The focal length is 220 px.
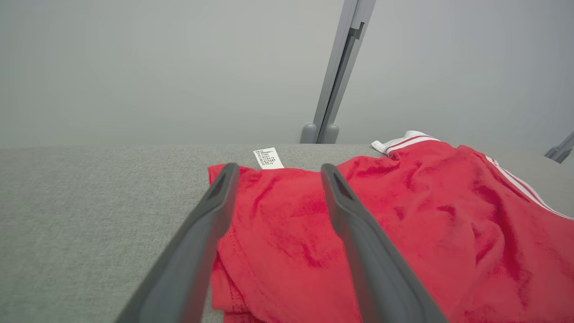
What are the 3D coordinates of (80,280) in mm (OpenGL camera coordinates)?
(-144, -87, -145)

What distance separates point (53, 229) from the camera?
0.17 meters

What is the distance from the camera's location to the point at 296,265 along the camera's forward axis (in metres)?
0.16

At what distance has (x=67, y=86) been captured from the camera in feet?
1.51

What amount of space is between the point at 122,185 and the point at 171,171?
48mm

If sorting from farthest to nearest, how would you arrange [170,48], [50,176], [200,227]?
[170,48]
[50,176]
[200,227]

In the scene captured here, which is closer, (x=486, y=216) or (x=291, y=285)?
(x=291, y=285)

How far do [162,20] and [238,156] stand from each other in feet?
1.12

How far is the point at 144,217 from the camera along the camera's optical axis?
0.19 m

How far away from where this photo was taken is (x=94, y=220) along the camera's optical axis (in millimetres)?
184

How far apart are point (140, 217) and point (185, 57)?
1.277 feet

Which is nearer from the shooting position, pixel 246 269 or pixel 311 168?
pixel 246 269

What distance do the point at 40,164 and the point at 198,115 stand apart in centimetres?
34.4

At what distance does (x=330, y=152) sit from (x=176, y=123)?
425 millimetres

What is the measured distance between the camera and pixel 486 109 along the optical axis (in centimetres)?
67.1

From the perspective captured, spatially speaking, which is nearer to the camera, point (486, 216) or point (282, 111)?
point (486, 216)

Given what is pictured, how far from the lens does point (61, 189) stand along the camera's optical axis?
8.16 inches

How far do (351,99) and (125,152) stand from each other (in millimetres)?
519

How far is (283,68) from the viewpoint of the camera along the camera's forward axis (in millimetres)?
511

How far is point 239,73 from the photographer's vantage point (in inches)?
19.80

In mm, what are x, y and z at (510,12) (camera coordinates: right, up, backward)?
(539, 345, -492)

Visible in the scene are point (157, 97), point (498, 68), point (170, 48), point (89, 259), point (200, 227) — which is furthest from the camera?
point (498, 68)

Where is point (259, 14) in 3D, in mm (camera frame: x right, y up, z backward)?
(-54, 283, -435)
